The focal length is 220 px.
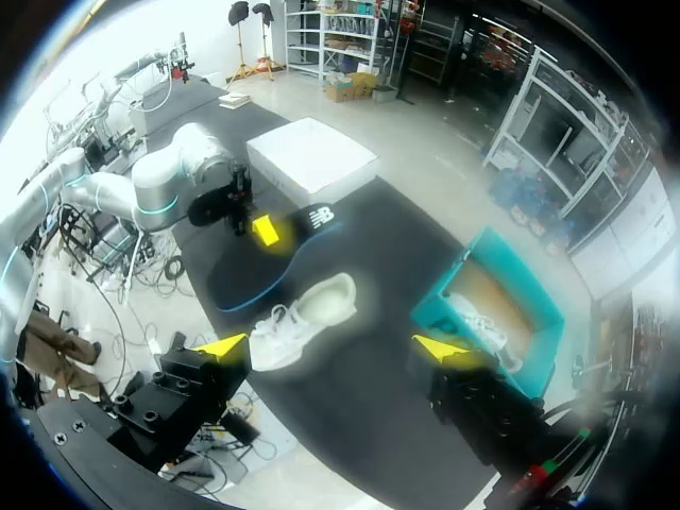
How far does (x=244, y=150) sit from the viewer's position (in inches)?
32.17

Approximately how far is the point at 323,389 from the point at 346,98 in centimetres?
339.5

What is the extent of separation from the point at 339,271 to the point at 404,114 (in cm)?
307.0

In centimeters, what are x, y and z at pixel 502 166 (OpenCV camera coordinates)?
(198.6, -107.5, 192.7)

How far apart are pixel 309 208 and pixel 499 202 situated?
2.311 metres

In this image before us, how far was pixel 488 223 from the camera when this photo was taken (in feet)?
5.667

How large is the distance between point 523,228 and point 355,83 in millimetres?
2827

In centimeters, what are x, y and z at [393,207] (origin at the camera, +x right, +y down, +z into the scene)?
(19.3, -15.9, 69.0)

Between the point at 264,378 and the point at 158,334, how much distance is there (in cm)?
124.9

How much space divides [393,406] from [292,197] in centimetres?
63.6

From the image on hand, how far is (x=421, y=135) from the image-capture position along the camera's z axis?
92.40 inches

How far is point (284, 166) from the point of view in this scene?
0.619 m

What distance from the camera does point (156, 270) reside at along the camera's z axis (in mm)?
1336

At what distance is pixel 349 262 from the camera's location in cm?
59.1

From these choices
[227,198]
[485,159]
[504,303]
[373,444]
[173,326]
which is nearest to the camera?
[227,198]

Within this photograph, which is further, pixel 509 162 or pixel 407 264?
pixel 509 162

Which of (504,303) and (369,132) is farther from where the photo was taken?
(369,132)

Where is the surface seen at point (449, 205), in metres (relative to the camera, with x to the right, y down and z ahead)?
(1.050, -0.468, 1.794)

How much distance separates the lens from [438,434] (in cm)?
37.8

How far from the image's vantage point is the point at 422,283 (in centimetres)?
57.1

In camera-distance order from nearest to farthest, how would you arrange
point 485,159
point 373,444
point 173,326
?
point 373,444
point 173,326
point 485,159

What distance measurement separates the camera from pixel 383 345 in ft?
1.612

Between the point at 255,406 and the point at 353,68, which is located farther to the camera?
the point at 353,68
